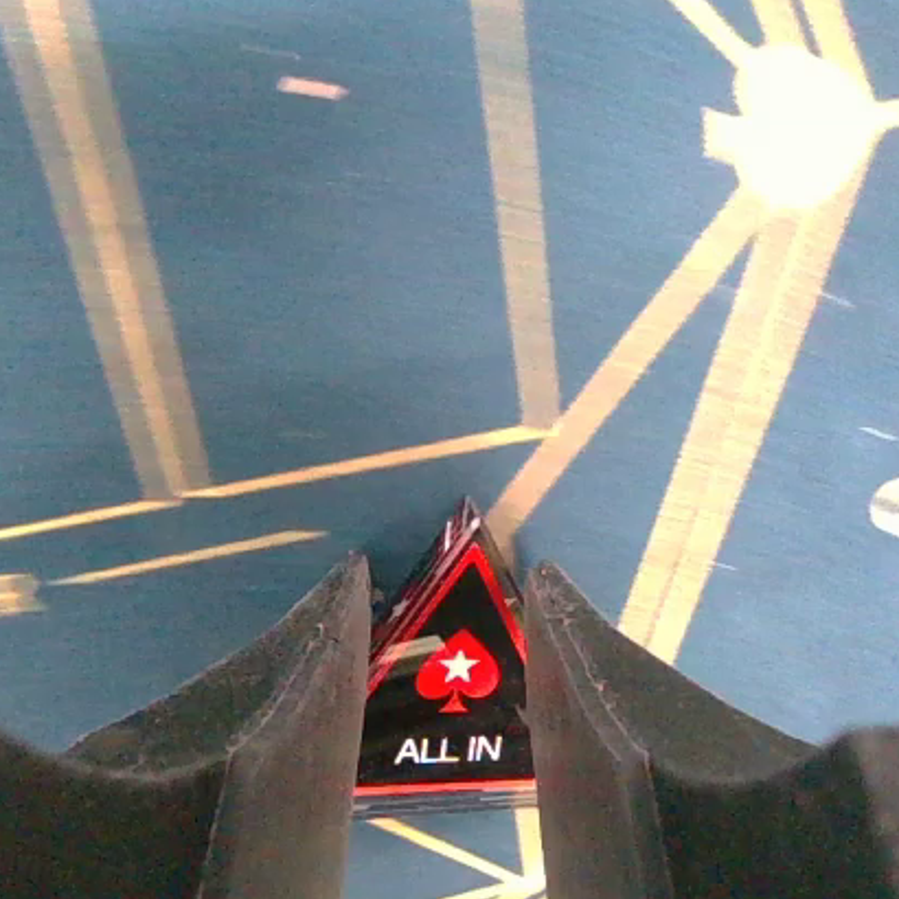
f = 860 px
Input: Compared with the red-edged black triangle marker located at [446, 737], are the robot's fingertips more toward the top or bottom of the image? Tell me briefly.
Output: The robot's fingertips are closer to the top edge than the red-edged black triangle marker located at [446, 737].
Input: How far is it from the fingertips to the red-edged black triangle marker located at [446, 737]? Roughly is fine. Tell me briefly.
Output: approx 3 cm
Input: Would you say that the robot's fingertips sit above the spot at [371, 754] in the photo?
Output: yes
